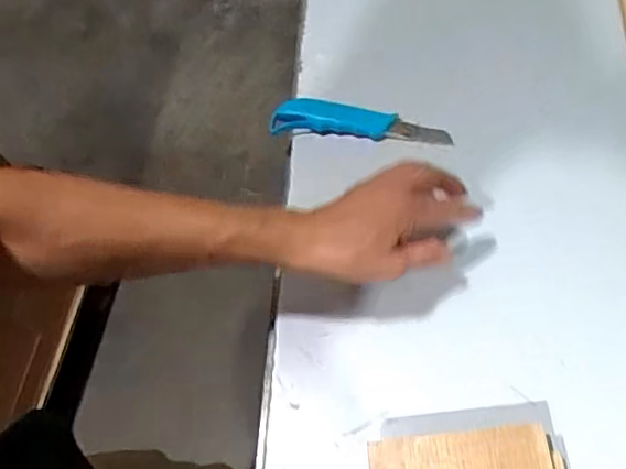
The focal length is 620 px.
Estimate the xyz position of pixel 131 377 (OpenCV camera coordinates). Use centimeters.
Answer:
(-44.3, 35.0, 158.7)

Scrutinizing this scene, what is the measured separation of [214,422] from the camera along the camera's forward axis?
155.6 cm

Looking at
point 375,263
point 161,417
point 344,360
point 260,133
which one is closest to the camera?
point 375,263

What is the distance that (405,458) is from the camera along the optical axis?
46.1cm

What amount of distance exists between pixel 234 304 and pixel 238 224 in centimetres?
114.1

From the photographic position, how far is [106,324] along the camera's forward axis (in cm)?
161.5

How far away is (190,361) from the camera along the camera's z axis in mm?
1591

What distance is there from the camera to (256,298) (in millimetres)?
1570

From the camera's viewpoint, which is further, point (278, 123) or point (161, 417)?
point (161, 417)

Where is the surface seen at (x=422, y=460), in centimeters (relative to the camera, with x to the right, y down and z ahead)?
(8.2, 16.7, 45.9)

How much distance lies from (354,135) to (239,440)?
108.9 centimetres

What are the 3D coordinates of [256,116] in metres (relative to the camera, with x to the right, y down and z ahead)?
(-0.158, -0.338, 1.753)

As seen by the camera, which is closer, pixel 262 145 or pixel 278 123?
pixel 278 123

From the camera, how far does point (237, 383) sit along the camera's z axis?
5.147 feet

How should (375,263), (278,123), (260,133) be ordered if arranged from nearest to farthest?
(375,263), (278,123), (260,133)

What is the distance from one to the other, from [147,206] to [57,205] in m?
0.059

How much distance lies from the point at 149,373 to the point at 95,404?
5.43 inches

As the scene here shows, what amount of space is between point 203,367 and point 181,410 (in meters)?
0.112

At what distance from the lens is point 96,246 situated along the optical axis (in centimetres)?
45.9

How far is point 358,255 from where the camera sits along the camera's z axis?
18.11 inches

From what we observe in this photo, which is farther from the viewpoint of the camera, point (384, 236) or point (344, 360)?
point (344, 360)

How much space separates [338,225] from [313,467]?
20.2cm

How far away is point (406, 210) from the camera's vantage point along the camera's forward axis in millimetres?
475
